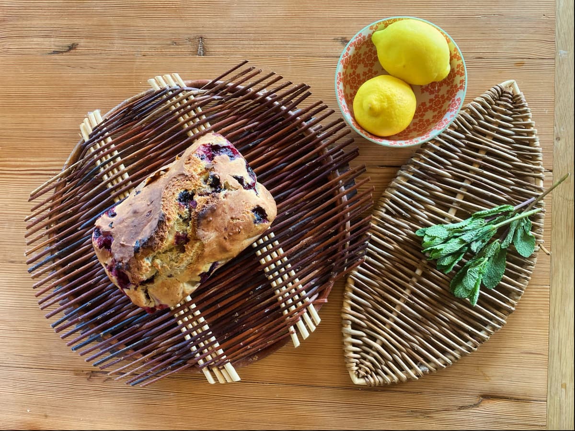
[request] What is the direct line distance between the yellow lemon at pixel (413, 51) and the oval wicker basket at pixel (242, 283)?
[reply] 32.1cm.
[request] I need the actual distance from the green herb sprig at pixel (480, 244) to the spot at pixel (461, 230), not the on-screen one.
[reply] 3.0cm.
[request] Based on this photo, what's the distance between the orange floral pattern bowl at pixel (426, 96) and the spot at pixel (418, 188)?
[reply] 11.2cm.
